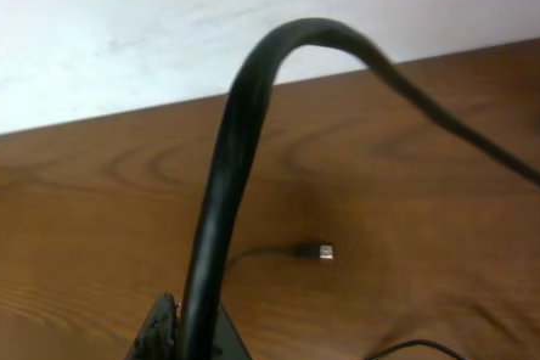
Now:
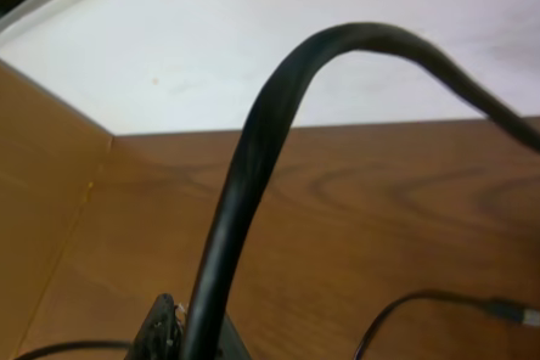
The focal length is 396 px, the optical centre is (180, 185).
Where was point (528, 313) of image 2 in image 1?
[322, 248]
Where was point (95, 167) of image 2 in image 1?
out of view
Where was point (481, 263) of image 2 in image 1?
[287, 213]
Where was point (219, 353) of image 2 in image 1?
on the gripper
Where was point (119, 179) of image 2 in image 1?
out of view
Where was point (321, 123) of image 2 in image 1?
[151, 103]
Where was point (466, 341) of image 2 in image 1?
[282, 285]
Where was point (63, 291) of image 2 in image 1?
out of view
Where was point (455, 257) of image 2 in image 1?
[269, 212]
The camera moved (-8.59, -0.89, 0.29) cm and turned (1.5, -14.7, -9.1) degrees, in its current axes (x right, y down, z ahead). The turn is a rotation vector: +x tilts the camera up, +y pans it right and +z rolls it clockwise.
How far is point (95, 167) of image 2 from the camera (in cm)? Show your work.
Same point in image 1: out of view, so can't triangulate
Depth ≈ 102.4 cm
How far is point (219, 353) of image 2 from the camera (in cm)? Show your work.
Same point in image 1: it moves with the camera, so can't triangulate
Depth ≈ 6.5 cm
